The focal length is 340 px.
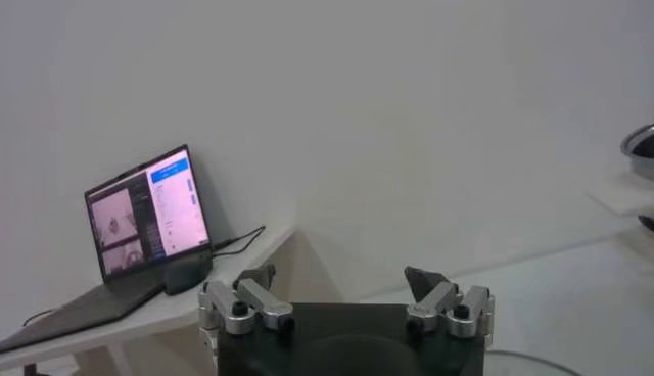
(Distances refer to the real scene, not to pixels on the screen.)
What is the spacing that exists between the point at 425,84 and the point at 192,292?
1.721 feet

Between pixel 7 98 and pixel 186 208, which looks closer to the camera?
pixel 186 208

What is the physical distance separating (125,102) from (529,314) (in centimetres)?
92.4

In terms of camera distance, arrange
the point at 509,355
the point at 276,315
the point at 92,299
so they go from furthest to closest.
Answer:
the point at 92,299
the point at 509,355
the point at 276,315

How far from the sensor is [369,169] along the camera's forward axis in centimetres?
67.2

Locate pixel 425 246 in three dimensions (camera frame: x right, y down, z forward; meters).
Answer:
(0.194, 0.114, 0.673)

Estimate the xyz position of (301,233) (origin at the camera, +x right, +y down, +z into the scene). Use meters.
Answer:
(-0.059, 0.097, 0.744)

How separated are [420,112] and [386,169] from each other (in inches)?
4.84

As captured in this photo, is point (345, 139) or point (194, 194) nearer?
point (345, 139)

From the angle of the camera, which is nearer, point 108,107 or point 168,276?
point 168,276

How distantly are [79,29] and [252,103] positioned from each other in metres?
0.48

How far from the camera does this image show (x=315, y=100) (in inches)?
26.52

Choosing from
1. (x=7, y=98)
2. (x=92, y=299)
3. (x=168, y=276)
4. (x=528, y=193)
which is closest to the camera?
(x=168, y=276)

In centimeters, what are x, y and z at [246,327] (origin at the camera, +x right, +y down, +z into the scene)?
(-3.7, 6.1, 15.0)

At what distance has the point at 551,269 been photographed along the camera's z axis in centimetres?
56.1

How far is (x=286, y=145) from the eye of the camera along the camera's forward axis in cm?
71.0

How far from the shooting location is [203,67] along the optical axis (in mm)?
725

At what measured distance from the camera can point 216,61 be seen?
714 millimetres

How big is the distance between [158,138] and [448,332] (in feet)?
2.66

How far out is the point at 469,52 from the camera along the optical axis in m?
0.58

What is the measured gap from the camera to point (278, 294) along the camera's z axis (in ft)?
2.60

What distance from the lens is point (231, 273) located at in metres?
0.54

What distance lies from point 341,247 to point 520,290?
34.0cm
